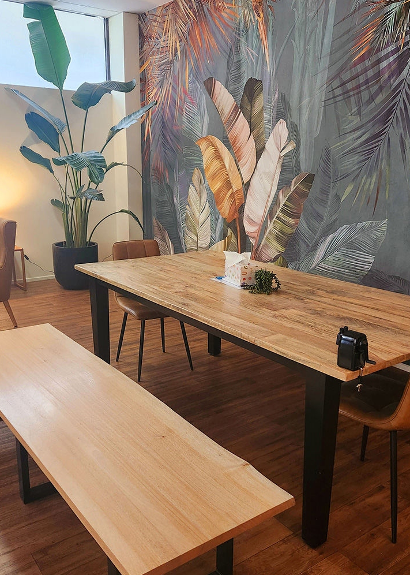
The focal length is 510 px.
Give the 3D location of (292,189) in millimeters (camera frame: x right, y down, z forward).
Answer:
(694, -779, 4078)

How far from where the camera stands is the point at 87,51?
5824 mm

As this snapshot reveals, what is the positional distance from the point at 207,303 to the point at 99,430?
86 cm

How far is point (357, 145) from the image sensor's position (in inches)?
139

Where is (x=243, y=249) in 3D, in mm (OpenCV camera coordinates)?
(353, -345, 4679)

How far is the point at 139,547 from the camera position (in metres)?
1.12

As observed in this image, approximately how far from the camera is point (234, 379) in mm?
3224

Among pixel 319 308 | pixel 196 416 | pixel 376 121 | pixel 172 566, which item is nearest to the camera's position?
pixel 172 566

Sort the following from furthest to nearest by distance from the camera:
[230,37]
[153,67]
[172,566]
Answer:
[153,67] > [230,37] > [172,566]

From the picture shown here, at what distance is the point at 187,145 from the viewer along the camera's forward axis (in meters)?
5.18

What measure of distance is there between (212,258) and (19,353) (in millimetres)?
1543

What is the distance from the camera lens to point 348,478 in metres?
2.20

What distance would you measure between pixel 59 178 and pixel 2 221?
77.0 inches

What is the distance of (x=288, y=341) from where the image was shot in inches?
71.2

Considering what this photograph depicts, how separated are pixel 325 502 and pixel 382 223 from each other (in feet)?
7.19

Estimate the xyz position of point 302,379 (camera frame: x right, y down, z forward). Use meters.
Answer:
(0.62, 0.58, 3.25)

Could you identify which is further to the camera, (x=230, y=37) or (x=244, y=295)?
(x=230, y=37)

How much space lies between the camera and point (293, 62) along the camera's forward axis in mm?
3939

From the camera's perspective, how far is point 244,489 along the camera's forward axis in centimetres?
133

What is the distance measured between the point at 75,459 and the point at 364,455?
1.45m

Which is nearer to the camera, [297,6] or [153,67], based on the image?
[297,6]

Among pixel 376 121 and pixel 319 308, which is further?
pixel 376 121

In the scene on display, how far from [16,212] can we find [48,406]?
4345 millimetres
